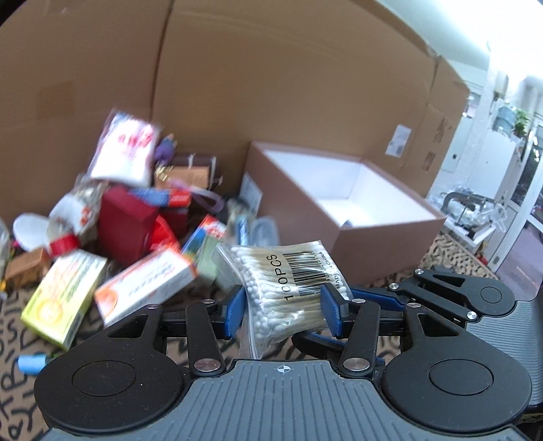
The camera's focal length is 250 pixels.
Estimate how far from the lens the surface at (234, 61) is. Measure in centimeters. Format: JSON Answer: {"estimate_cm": 33.0}
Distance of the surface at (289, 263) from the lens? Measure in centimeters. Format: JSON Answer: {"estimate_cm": 15.6}
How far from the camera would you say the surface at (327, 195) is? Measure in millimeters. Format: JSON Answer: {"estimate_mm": 607}
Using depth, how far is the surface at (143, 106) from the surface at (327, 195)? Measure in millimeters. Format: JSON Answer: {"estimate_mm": 450}
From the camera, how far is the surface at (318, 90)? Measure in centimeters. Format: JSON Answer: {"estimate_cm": 42.7}
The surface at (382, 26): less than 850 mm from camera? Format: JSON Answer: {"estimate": true}
